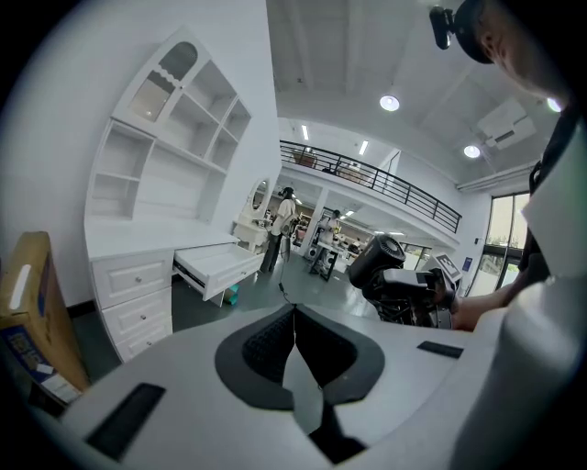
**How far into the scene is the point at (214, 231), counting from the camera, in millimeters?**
Roughly 1082 mm

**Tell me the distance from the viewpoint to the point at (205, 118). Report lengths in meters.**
Roughly 0.759 m

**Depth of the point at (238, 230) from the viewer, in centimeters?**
Roughly 194.6 cm

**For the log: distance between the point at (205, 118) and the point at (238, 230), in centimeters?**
Roughly 144.7 cm

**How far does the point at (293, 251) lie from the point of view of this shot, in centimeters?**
Roughly 452.7 cm

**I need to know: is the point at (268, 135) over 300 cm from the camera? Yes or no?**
No

